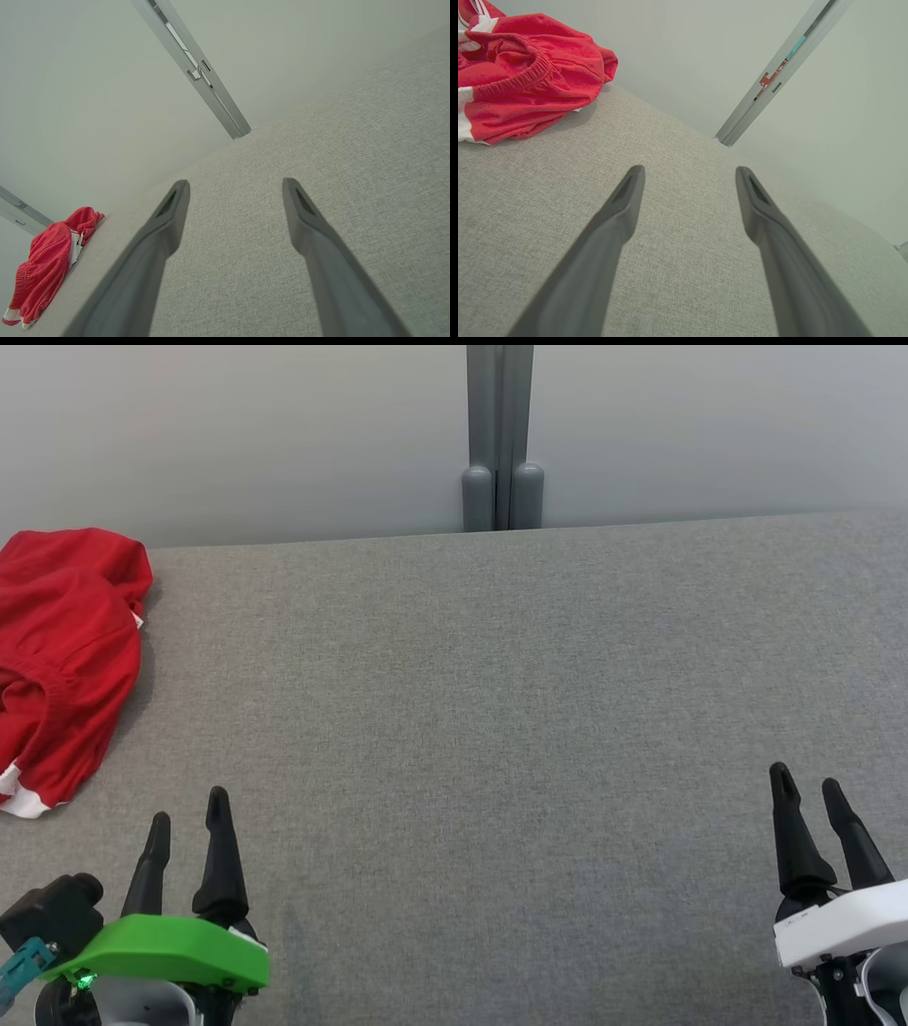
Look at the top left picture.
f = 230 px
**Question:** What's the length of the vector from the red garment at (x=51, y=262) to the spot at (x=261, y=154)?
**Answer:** A straight line from the red garment at (x=51, y=262) to the spot at (x=261, y=154) would be 46.0cm long.

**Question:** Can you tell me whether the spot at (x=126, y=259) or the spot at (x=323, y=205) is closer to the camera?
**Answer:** Checking the spot at (x=126, y=259) against the spot at (x=323, y=205), the one with less depth is the spot at (x=126, y=259).

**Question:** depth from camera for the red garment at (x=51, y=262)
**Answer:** From where the picture was taken, the red garment at (x=51, y=262) is about 45.0cm away.

